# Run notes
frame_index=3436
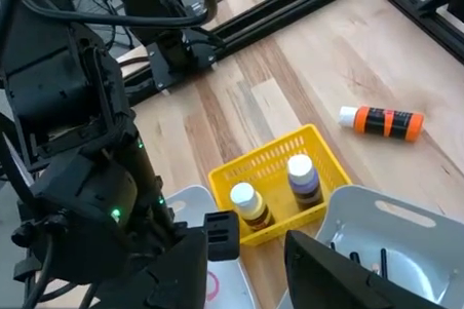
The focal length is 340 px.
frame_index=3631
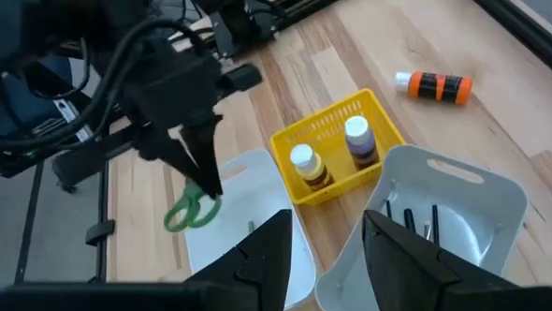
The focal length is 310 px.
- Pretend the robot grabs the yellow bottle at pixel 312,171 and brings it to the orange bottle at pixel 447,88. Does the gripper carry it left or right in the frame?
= right
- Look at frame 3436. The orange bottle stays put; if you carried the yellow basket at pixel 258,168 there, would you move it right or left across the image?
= right
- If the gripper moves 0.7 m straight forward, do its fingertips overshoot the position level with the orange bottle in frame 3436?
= yes
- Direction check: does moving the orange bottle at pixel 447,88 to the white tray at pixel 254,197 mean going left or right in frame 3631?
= left
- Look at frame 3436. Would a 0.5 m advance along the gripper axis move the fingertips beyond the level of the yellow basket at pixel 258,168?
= yes
